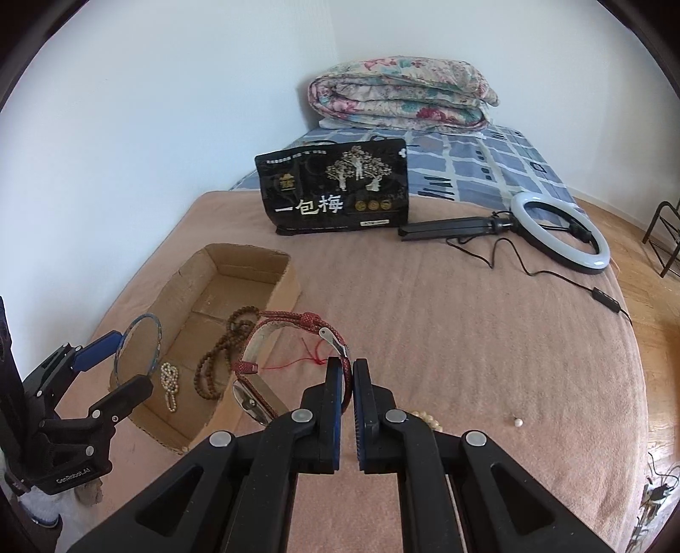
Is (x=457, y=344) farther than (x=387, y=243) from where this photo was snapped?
No

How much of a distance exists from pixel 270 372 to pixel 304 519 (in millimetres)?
167

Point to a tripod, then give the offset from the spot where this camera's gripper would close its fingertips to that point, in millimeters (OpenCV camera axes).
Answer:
(557, 230), offset (443, -171, 261)

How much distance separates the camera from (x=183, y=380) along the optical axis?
0.28m

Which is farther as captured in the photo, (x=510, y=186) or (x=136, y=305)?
(x=510, y=186)

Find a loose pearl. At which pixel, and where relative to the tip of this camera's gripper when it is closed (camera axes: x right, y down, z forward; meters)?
(517, 422), offset (0.181, 0.096, 0.073)

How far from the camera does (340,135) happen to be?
87.5cm

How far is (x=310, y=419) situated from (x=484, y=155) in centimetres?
91.7

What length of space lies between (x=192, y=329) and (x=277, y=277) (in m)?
0.15

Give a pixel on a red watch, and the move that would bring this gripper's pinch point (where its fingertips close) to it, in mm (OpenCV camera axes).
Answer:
[293,323], offset (-24, -23, -9)

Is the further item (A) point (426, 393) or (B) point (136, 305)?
(B) point (136, 305)

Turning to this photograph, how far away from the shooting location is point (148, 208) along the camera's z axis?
1.471 ft

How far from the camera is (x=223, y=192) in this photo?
0.58 meters

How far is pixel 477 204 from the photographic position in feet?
1.56

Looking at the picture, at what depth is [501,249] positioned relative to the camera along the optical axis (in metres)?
0.37

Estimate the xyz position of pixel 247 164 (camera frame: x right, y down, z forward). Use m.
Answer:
(-0.305, -0.420, 0.724)

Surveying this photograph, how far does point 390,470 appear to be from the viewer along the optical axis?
0.213ft

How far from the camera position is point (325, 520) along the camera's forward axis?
0.571ft

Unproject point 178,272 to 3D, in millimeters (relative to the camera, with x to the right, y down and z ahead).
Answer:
(-239, -33, 326)

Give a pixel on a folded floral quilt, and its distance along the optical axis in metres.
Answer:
(400, 94), 0.767 metres

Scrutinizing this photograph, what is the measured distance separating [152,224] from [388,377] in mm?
587
